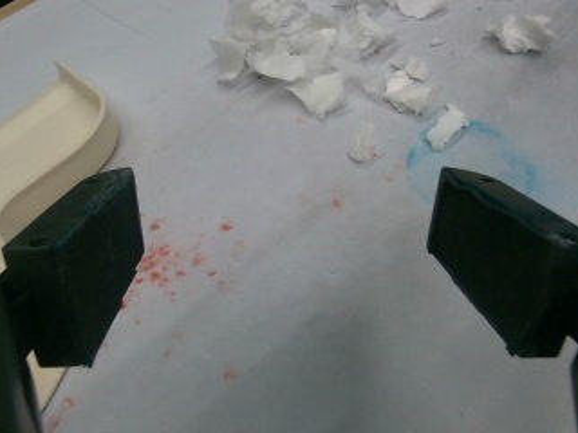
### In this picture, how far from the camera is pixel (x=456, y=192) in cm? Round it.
10

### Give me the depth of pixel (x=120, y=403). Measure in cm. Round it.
13

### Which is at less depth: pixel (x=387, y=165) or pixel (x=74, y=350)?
pixel (x=74, y=350)

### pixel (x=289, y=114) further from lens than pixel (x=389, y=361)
Yes

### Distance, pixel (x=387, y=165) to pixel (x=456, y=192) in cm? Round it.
7

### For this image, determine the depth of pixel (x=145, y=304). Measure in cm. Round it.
15

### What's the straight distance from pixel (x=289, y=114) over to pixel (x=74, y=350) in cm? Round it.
15

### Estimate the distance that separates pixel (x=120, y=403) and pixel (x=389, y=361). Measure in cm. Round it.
9

